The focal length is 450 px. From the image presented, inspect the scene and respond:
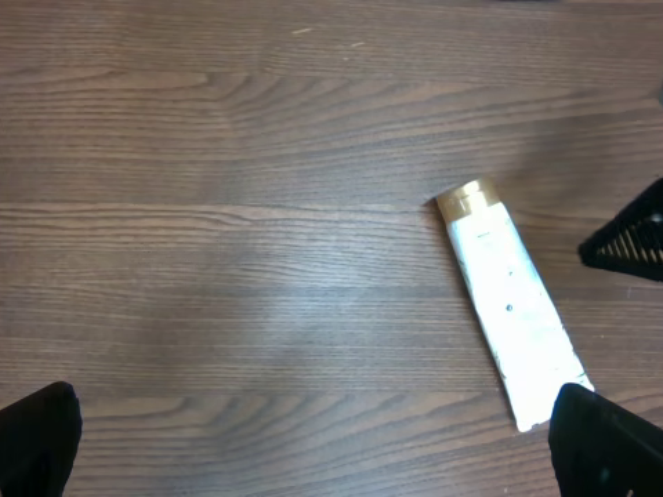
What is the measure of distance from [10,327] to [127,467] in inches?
5.91

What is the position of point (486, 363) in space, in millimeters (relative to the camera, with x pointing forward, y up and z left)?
(401, -102, -136)

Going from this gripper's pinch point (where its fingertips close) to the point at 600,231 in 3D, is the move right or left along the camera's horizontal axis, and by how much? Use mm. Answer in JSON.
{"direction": "right", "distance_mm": 185}

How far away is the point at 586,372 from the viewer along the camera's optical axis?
411 millimetres

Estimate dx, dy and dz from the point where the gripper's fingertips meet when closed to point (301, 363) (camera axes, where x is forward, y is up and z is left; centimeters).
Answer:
(28.5, -6.4, 1.9)

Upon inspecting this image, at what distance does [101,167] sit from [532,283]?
38.3 centimetres

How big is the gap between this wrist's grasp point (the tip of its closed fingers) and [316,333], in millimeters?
293

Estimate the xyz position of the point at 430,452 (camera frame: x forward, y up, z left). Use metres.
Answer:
(0.385, -0.173, -0.084)

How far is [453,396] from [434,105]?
0.266 metres

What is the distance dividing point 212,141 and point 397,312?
0.223 metres

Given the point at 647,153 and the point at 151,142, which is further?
the point at 647,153

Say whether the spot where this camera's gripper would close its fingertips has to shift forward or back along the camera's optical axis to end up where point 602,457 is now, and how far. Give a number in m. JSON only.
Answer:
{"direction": "back", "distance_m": 0.019}

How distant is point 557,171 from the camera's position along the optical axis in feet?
1.426

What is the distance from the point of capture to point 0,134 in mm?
372

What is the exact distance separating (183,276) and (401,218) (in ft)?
0.651

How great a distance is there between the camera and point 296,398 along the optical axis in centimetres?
37.6

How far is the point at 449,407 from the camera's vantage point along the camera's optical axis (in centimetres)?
39.2

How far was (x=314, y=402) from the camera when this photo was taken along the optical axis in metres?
0.378

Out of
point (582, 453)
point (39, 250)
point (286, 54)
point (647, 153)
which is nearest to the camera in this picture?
point (582, 453)

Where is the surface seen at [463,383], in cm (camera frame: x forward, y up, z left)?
(39.6, -11.7, -11.4)

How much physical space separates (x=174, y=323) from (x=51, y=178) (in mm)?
165

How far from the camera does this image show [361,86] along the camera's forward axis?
1.381ft

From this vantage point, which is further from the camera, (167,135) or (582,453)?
(167,135)

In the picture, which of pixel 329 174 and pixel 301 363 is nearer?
pixel 301 363

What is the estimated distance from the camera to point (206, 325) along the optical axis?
0.374 m

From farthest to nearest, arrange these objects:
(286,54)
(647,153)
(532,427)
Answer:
1. (647,153)
2. (286,54)
3. (532,427)

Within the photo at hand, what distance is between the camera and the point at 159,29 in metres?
0.403
